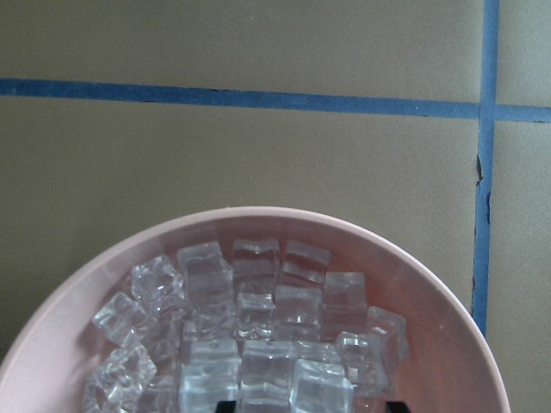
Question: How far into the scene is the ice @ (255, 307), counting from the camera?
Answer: From where the picture was taken, the ice @ (255, 307) is about 19.5 cm away.

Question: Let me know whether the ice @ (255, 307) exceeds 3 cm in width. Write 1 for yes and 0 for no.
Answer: 0

